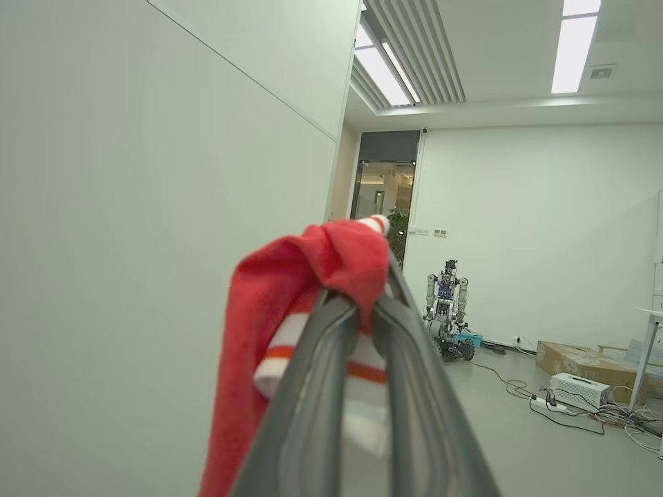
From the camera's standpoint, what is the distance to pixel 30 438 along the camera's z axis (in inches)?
19.80

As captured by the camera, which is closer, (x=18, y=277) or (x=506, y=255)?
(x=18, y=277)

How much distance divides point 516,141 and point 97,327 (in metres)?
4.105

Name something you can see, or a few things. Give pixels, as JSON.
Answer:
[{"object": "garment", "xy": [298, 290]}]

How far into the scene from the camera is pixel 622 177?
10.145 feet

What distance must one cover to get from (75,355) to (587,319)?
3925 mm

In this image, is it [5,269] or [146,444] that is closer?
[5,269]

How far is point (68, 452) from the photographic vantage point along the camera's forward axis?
1.818ft

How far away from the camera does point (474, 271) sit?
3659mm

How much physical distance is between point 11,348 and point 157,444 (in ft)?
1.107

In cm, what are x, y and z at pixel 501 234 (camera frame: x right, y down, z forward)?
(184.5, -15.8, 354.8)

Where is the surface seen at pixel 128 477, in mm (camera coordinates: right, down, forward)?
(-398, 450, 682)

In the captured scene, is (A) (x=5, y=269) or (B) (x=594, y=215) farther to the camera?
(B) (x=594, y=215)

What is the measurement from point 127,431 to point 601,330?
12.721 feet

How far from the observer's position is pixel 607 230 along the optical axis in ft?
10.144

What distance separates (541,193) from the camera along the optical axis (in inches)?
134.00

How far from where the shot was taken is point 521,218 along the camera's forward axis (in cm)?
346.8

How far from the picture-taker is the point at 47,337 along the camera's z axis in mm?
517
